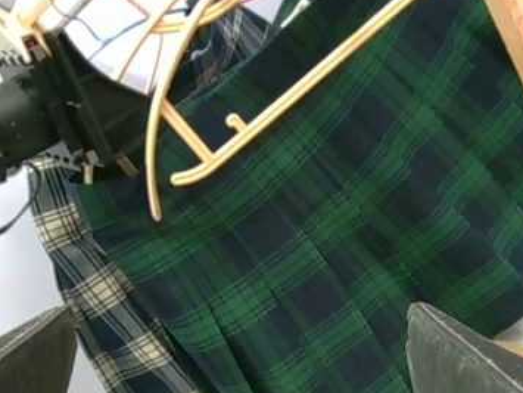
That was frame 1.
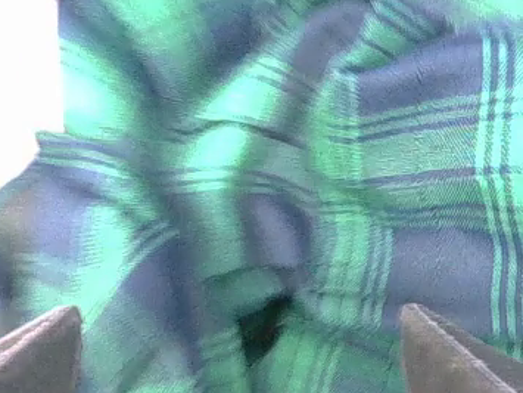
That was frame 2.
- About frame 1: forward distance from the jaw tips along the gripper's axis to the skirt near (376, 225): 28.9 cm
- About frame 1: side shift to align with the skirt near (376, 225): right: 11.8 cm
